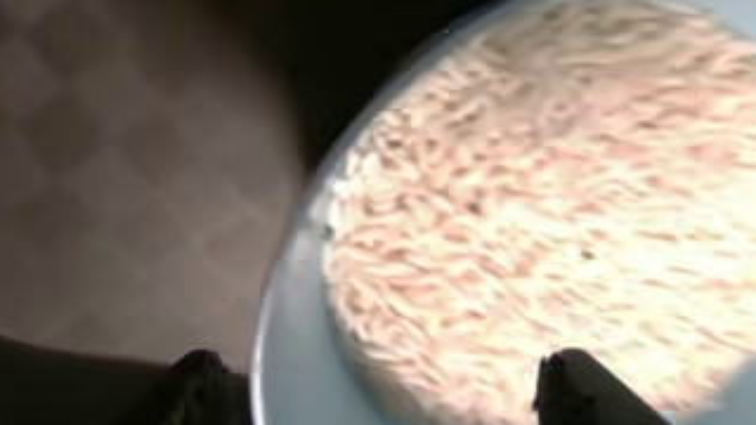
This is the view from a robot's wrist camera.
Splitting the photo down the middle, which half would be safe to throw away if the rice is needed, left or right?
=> left
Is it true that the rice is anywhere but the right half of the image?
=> no
